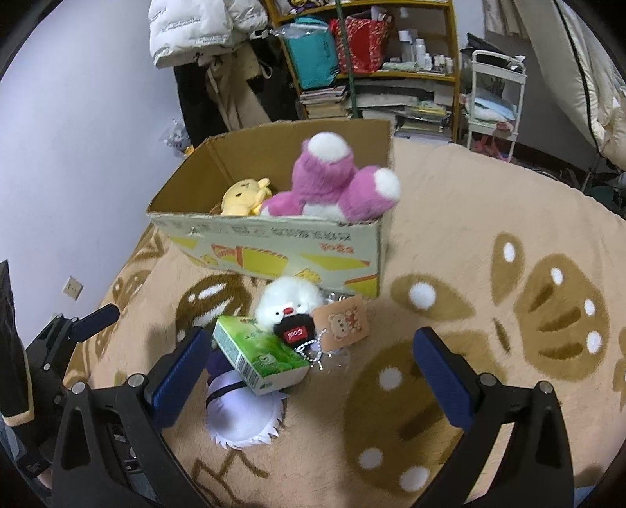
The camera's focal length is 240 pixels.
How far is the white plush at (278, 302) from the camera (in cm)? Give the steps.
True span ≈ 5.9 cm
Opposite edges: (255, 313), (315, 286)
Span in the image = √((315 − 255)² + (313 − 286)²) = 66 px
Depth = focal length × true span / span in the image = 240 × 5.9 / 66 = 21.5 cm
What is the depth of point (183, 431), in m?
0.187
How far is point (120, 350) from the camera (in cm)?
26.2
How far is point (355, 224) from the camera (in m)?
0.142
